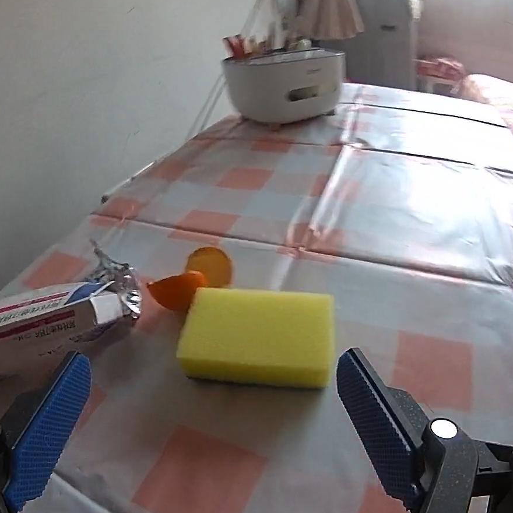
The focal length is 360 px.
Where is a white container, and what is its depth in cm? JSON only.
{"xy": [284, 80], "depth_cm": 49.1}
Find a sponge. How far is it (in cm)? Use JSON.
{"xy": [257, 335], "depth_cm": 19.9}
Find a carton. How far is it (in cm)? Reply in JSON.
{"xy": [24, 341], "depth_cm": 19.3}
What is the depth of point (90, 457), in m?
0.18
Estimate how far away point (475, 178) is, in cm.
35.0
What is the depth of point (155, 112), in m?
0.78
